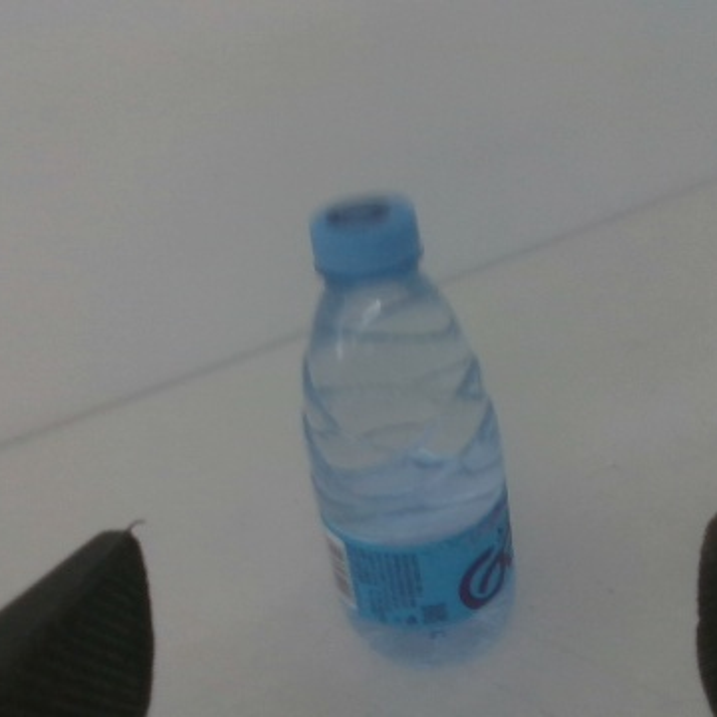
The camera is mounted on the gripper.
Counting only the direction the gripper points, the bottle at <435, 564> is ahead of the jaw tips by 14.6cm.
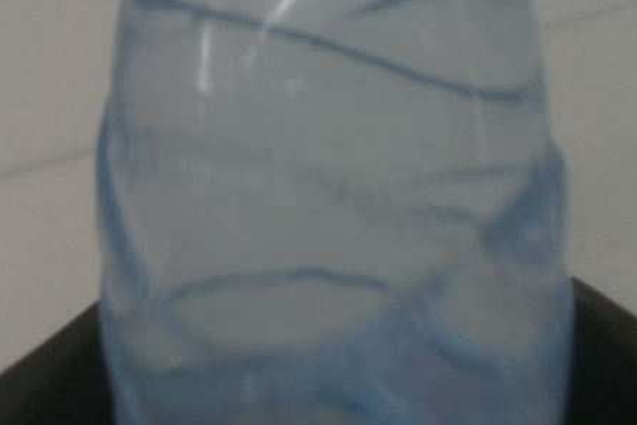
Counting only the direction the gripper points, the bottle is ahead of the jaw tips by 15.8cm.
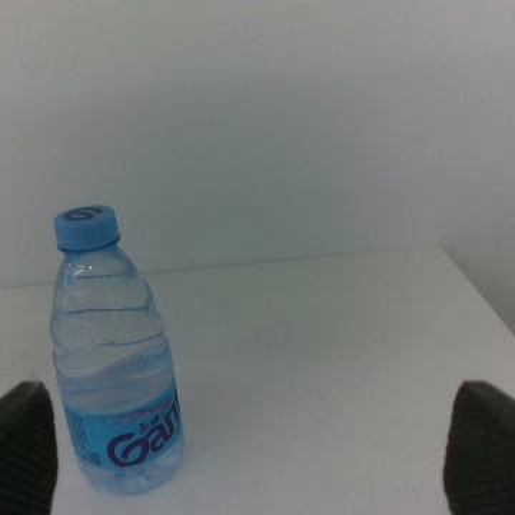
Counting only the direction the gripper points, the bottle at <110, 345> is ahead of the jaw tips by 20.5cm.
